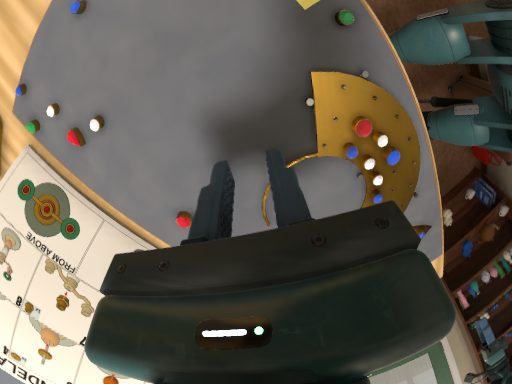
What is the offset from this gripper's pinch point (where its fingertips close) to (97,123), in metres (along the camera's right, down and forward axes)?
(-0.137, -0.043, -0.003)

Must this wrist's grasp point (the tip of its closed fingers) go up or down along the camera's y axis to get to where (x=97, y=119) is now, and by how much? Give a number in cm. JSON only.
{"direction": "up", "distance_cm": 4.7}

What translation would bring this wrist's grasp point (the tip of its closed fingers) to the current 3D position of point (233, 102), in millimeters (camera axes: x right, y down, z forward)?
(-13, -53, 8)

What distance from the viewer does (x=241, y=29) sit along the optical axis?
4.95 inches

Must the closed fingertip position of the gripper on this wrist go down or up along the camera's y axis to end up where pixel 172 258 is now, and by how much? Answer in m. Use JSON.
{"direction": "down", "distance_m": 0.040}

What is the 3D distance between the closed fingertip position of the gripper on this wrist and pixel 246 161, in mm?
42

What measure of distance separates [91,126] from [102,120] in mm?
12

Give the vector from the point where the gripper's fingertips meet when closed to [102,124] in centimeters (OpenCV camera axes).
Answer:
(-13.6, -4.4, 0.3)

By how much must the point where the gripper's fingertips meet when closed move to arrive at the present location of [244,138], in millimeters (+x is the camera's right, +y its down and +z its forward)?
(-5, -28, 27)

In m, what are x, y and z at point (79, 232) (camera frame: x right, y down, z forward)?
(-0.223, 0.051, 0.203)

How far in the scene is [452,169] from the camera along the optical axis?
1.198m

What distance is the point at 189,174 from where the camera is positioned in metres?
0.197

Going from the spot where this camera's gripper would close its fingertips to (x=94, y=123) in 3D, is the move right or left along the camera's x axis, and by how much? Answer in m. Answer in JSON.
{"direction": "left", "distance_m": 0.139}

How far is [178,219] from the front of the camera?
8.52 inches

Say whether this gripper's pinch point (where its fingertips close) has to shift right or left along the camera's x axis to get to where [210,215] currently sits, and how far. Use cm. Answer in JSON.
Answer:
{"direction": "left", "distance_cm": 1.7}

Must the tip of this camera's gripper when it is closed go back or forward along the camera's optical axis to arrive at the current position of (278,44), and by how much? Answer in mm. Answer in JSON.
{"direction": "back", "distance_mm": 18}

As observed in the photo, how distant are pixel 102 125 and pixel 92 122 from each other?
0.011 m

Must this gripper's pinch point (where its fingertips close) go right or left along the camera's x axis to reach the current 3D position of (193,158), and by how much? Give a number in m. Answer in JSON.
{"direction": "left", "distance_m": 0.052}

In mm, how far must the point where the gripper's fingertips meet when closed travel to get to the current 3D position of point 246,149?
39
